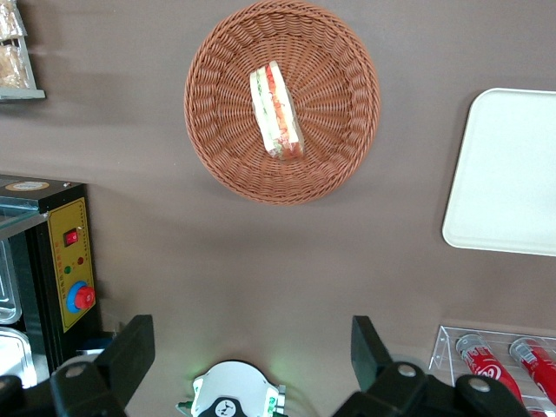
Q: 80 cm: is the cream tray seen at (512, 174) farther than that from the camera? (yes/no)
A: No.
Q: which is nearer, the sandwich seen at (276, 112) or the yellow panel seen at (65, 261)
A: The sandwich is closer.
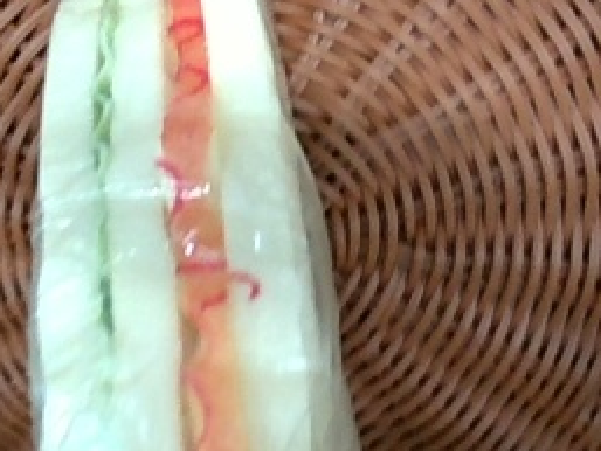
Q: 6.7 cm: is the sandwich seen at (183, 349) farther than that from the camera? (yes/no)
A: Yes.
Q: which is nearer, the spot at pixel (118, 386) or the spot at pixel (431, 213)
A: The spot at pixel (118, 386) is closer.
